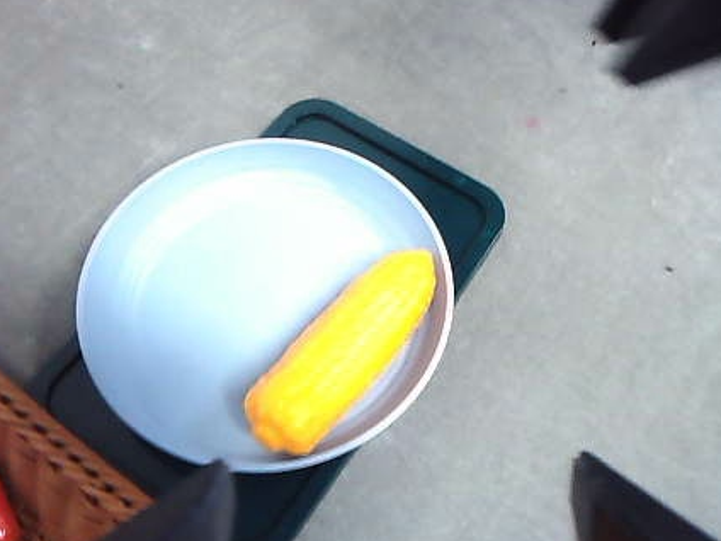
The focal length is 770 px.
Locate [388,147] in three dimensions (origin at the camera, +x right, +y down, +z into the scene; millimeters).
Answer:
(18, -80, 505)

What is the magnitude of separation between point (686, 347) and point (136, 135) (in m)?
0.37

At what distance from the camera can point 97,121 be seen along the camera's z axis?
520 mm

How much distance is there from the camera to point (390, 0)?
0.58 metres

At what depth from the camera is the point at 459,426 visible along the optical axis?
1.379ft

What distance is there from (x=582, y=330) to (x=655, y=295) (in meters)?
0.05

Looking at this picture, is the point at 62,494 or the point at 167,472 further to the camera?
the point at 167,472

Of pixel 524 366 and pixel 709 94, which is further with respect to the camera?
pixel 709 94

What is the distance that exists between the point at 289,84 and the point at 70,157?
0.15 m

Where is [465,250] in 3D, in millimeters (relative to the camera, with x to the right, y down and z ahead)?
(64, -12, 470)

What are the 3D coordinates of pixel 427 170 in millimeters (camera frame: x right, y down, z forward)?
(43, -64, 497)

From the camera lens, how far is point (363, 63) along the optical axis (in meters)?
0.55

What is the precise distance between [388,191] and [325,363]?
12.3cm

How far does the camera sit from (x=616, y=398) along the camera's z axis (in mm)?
429

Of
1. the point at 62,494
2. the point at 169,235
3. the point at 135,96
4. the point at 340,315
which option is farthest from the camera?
the point at 135,96

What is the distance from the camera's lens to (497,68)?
0.55m

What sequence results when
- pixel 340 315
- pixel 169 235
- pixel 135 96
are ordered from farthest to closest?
pixel 135 96, pixel 169 235, pixel 340 315

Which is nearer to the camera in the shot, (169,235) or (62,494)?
(62,494)

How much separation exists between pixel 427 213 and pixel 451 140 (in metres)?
0.09

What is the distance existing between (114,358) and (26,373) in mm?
55

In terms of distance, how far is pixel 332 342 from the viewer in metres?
0.40

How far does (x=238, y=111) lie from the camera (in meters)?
0.53

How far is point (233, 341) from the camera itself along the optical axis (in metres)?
0.44
